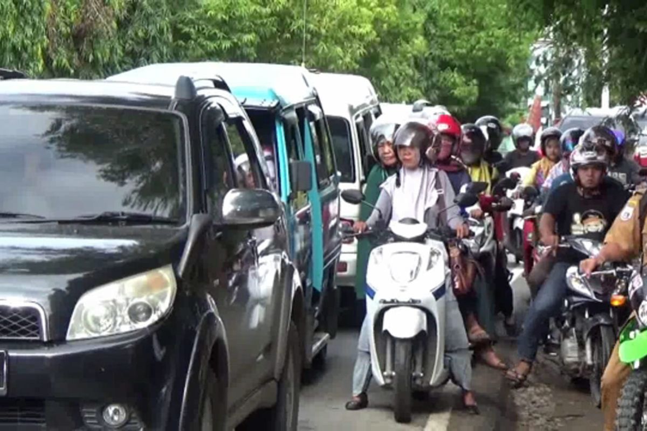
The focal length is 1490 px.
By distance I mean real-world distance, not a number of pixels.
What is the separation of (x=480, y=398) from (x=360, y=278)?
122cm

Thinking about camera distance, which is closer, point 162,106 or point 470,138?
point 162,106

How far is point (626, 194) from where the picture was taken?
35.5ft

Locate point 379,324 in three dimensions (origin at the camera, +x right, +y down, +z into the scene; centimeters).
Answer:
(35, 68, 939)

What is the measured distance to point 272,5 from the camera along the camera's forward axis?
2770 cm

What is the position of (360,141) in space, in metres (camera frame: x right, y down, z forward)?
(0.37, -0.74, 14.87)

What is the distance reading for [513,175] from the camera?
1543cm

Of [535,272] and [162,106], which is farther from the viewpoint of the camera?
[535,272]

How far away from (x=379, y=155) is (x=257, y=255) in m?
4.35

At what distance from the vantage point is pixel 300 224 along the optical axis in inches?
409

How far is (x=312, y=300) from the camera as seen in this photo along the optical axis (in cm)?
1098

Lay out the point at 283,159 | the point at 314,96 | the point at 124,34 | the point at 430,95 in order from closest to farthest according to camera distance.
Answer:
the point at 283,159 < the point at 314,96 < the point at 124,34 < the point at 430,95

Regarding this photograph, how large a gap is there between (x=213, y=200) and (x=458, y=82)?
36.9m

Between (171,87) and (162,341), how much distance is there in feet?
6.48

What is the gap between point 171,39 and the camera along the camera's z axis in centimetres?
2747

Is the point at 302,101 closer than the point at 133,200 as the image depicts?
No

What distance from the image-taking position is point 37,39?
22906 mm

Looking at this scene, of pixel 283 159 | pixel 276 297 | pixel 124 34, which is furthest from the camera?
pixel 124 34

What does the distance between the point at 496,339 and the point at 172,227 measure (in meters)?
7.71

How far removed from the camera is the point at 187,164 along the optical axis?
21.5ft

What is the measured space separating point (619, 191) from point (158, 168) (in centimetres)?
518

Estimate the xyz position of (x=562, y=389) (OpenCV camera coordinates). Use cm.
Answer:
(186, 136, 1159)

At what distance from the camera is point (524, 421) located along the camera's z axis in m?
10.5
